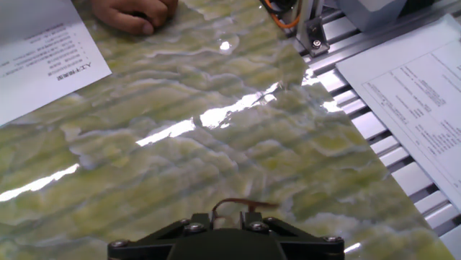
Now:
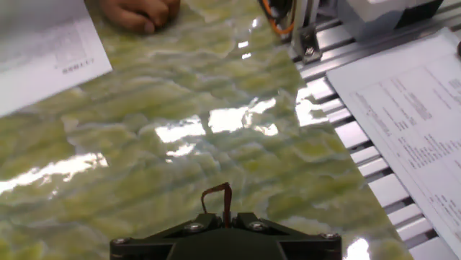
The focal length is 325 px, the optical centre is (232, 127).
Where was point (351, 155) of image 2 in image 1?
[371, 146]
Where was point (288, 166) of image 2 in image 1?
[308, 161]
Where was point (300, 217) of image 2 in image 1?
[327, 214]
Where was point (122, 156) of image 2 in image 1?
[131, 163]
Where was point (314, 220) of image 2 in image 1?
[342, 215]
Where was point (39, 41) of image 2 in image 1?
[29, 47]
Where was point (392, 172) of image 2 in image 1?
[413, 160]
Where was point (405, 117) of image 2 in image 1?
[419, 104]
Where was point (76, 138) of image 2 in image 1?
[79, 147]
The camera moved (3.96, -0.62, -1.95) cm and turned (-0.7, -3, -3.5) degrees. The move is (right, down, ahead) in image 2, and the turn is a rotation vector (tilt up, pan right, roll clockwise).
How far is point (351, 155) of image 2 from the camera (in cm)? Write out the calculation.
Same point in image 1: (371, 146)
Lens distortion: small
Without the rotation = (371, 146) rotated by (0.7, 3, 3.5) degrees = (390, 152)
Disparity in x = 390 - 351 = 39 px
Pixels from centre = 390 - 232 = 158 px
Depth = (focal length × move right - pixels from centre × move ahead) / disparity = (325 × 3.96 - 158 × (-1.95)) / 39 = (1287 - (-308.1)) / 39 = 1595.1 / 39 = 40.9 cm
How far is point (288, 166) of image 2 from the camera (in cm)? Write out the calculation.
Same point in image 1: (308, 161)
Lens distortion: small
Without the rotation = (308, 161) rotated by (0.7, 3, 3.5) degrees = (324, 163)
Disparity in x = 324 - 288 = 36 px
Pixels from centre = 324 - 232 = 92 px
Depth = (focal length × move right - pixels from centre × move ahead) / disparity = (325 × 3.96 - 92 × (-1.95)) / 36 = (1287 - (-179.4)) / 36 = 1466.4 / 36 = 40.7 cm
